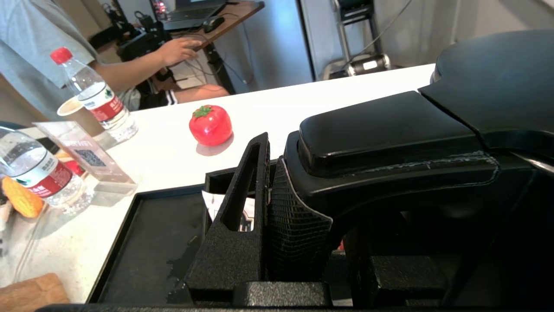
> If someone pokes the right side of the orange toy corn at (27, 204) from the camera's perspective, does it slide farther or closer with respect to the red tomato at (210, 127)?
Farther.
> With the camera turning rightward, would whatever is at the centre of the current view leave the shot earlier or later than the orange toy corn at (27, 204)?
Later.
> If you slide a sheet of paper up over the printed photo from its bottom edge, which of the paper cup at (72, 111) or the orange toy corn at (27, 204) gets hidden first?
The orange toy corn.
